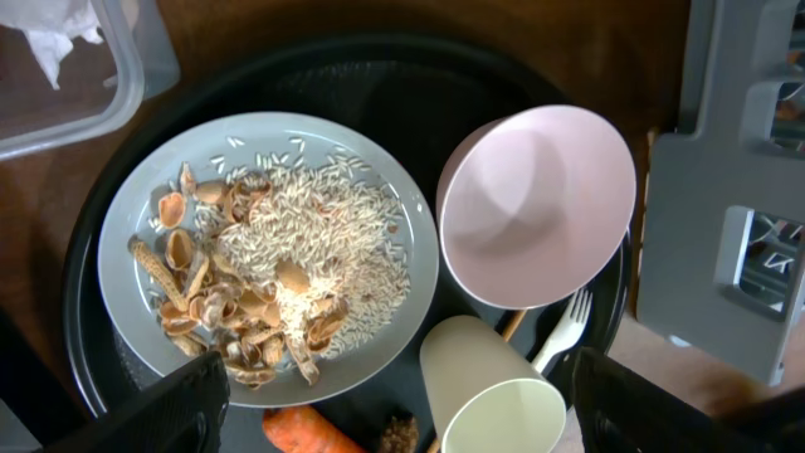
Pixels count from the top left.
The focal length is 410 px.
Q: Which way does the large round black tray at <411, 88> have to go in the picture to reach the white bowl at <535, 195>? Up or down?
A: down
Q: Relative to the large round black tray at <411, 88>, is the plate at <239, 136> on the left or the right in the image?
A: left
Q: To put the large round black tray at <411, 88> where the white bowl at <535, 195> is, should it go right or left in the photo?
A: right
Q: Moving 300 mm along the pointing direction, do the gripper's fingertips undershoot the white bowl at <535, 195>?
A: no
